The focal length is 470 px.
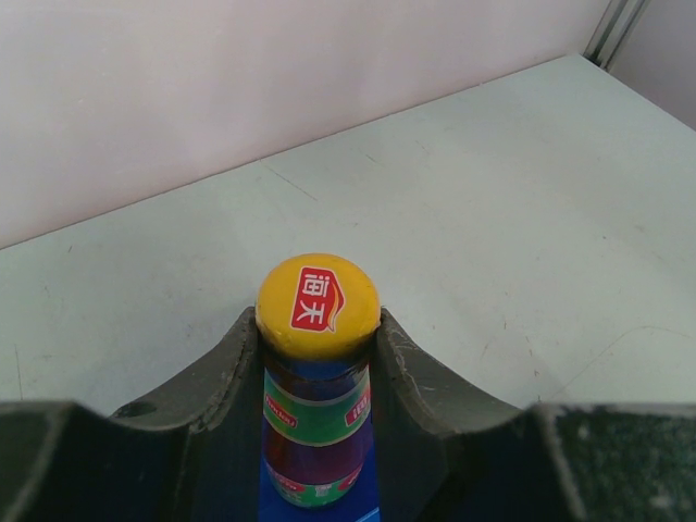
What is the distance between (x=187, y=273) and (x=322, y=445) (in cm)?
24.3

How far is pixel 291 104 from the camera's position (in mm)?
428

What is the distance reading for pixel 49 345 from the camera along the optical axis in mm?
320

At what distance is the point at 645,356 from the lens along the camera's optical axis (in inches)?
13.94

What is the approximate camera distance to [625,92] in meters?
0.553

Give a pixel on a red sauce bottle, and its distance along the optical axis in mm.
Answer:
(317, 408), 138 mm

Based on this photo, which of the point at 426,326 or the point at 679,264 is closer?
the point at 426,326

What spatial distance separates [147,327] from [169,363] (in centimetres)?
3.4

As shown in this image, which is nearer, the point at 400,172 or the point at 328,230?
the point at 328,230

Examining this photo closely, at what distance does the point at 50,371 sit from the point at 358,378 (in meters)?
0.276

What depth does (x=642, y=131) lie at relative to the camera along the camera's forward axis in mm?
513

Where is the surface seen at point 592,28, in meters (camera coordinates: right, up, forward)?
(0.304, 0.290, 0.595)

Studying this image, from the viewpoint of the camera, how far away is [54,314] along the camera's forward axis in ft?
1.095

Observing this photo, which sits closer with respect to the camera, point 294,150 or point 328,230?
point 328,230

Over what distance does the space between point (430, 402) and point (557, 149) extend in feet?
1.560

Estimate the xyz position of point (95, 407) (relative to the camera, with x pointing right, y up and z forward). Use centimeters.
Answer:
(-16.7, -9.7, 29.8)

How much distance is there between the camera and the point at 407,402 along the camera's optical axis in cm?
8.1

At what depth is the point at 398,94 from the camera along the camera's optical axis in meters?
0.494
